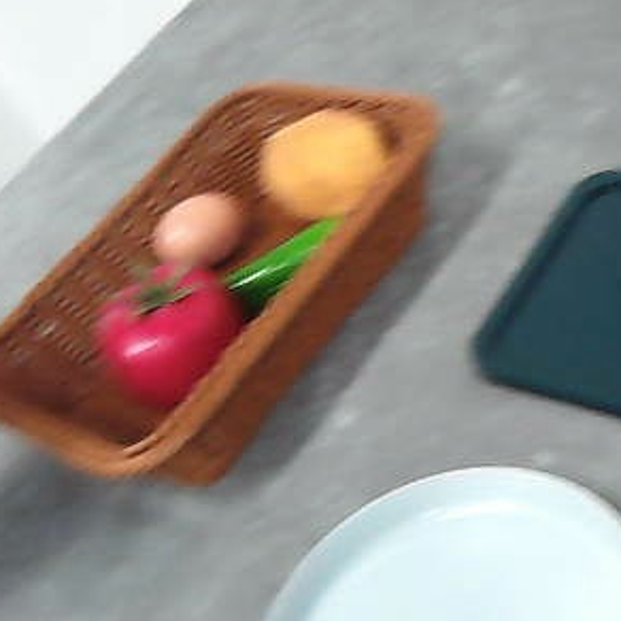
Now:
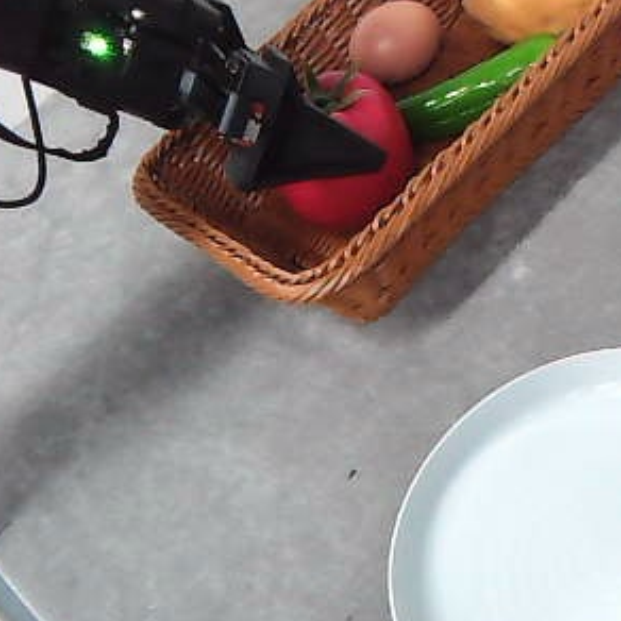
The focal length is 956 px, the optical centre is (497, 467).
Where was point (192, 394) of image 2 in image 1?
[36, 584]
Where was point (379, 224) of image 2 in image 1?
[197, 395]
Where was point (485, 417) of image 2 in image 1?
[329, 557]
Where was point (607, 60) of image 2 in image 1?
[394, 227]
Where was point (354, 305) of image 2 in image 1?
[188, 472]
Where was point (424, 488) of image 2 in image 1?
out of view
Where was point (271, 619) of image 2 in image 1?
out of view
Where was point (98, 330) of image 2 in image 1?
out of view
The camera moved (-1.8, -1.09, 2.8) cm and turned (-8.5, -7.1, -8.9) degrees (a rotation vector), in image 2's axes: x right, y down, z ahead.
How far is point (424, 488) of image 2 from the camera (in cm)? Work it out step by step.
Match in image 1: out of view, so can't triangulate
Estimated depth ≈ 43.0 cm
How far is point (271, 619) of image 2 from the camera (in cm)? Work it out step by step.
Match in image 1: out of view, so can't triangulate
Estimated depth ≈ 44.2 cm
